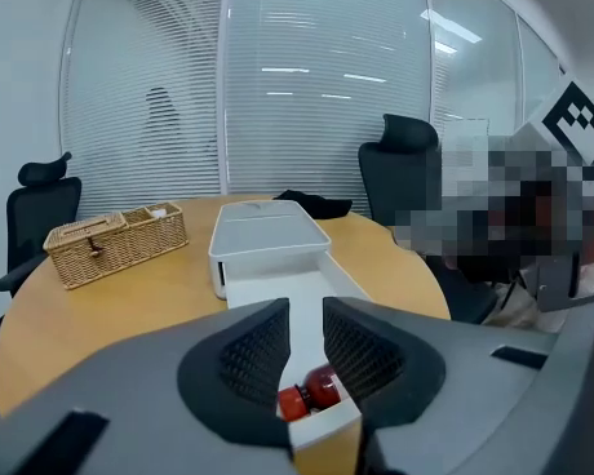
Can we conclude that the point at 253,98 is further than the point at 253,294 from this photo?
Yes

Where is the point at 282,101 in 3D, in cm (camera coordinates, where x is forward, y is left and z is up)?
(71.6, 6.9, 58.8)

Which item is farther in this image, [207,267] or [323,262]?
[207,267]

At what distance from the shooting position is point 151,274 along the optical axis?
34.4cm

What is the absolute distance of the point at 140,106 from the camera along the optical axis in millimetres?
638

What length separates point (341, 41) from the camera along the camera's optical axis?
60.0 centimetres

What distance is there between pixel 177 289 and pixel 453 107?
1.449 m

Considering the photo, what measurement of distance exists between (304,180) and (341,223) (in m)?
0.385

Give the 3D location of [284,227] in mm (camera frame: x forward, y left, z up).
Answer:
(368, 23, 18)

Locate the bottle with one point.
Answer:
[311,395]

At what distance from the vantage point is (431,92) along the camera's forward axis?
0.716 meters

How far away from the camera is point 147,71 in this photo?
1.864 feet

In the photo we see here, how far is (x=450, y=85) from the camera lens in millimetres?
706

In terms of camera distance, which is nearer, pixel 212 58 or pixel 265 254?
pixel 265 254

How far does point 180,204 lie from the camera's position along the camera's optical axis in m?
0.723

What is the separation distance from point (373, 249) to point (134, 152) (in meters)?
1.096

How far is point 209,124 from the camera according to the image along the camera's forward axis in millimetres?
723

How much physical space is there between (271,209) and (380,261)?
0.895 ft
